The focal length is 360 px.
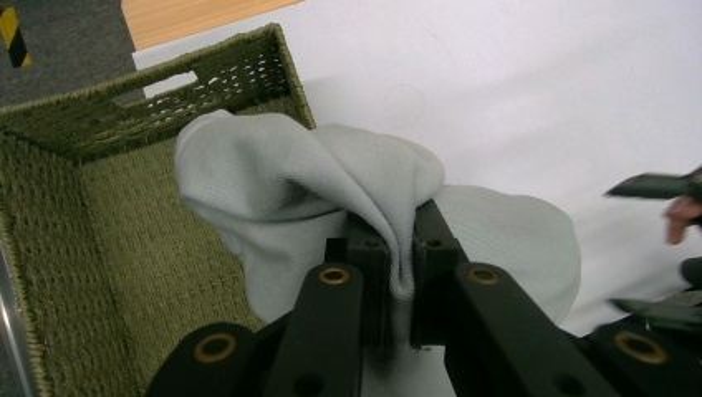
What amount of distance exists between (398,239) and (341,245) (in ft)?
0.048

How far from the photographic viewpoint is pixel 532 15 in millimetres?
464

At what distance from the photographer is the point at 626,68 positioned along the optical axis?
18.30 inches

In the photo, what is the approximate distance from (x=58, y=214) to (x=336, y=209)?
1.177ft

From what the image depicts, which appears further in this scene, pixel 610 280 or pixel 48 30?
pixel 48 30

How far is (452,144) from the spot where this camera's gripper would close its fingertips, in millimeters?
347

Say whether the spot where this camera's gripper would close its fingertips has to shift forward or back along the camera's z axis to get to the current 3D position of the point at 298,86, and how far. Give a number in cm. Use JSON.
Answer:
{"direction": "forward", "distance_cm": 19.0}

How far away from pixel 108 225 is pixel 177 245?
0.079 m

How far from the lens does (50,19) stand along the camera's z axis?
109.5 cm

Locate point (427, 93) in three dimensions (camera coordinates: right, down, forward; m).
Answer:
(0.094, -0.129, 0.439)

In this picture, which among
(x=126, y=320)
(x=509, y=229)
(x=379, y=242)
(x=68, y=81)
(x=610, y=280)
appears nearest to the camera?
(x=379, y=242)

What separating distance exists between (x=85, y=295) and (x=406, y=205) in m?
0.367

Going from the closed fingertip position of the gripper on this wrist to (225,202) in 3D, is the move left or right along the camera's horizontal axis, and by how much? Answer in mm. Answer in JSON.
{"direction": "left", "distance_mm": 47}

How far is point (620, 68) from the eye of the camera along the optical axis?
18.27 inches

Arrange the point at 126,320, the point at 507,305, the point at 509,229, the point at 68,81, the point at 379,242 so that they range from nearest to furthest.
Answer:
the point at 507,305
the point at 379,242
the point at 509,229
the point at 126,320
the point at 68,81

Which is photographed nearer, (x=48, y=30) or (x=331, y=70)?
(x=331, y=70)

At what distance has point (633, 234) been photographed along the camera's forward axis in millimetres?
436

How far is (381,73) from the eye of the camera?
0.438m

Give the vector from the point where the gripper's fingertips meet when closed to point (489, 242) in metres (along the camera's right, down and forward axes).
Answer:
(0.039, 0.008, 0.012)

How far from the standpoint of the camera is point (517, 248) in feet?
0.415

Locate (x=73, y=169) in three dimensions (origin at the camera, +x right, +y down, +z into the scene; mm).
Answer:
(-300, -32, 385)

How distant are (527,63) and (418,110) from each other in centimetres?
15.8

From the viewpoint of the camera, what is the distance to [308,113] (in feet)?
0.988

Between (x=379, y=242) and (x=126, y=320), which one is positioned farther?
(x=126, y=320)

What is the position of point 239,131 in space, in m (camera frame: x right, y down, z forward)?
(-0.032, -0.019, 0.102)

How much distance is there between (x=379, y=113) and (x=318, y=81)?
0.271ft

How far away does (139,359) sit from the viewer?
14.64 inches
